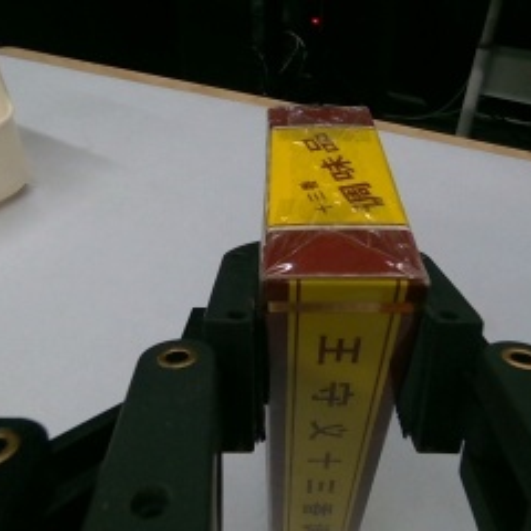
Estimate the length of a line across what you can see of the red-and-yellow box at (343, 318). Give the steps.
Physical size ≈ 2.3 cm
Edge pixels: (266, 318), (417, 318)
Size in the image = 417 - 266 = 151 px
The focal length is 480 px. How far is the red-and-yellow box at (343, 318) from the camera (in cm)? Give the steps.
Distance from the camera = focal length * physical size / size in the image = 480 * 2.3 / 151 = 7.3 cm
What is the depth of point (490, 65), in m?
1.409
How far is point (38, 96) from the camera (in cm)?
43.8
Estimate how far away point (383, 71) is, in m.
1.584
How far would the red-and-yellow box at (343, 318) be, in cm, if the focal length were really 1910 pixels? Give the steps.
Distance from the camera = focal length * physical size / size in the image = 1910 * 2.3 / 151 = 29.1 cm
